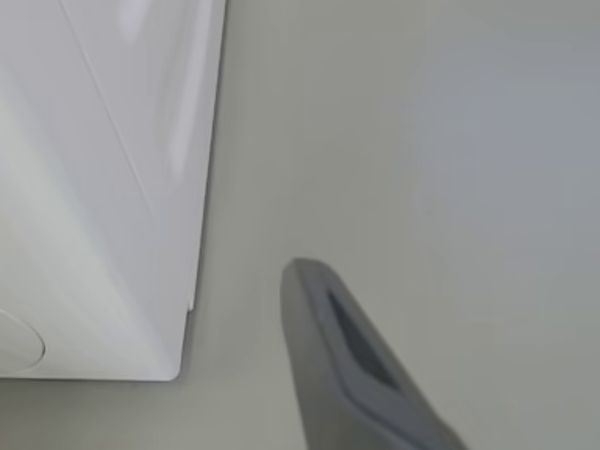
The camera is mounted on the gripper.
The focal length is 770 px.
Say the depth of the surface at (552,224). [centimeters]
about 42.7 cm
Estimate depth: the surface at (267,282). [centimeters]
about 42.5 cm
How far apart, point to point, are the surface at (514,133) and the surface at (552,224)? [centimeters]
about 5.9 cm
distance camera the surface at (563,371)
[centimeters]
about 38.6 cm
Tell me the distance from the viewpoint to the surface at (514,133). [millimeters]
about 458 mm
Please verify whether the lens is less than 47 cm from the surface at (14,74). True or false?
true
